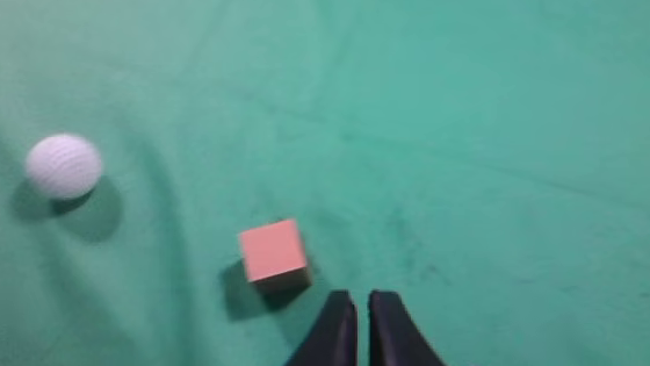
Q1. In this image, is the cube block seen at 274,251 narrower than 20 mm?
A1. No

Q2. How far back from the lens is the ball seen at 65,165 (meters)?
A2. 0.335 m

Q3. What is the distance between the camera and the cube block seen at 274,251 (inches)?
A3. 12.2 in

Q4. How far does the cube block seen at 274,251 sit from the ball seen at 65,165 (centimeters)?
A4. 13.6 cm

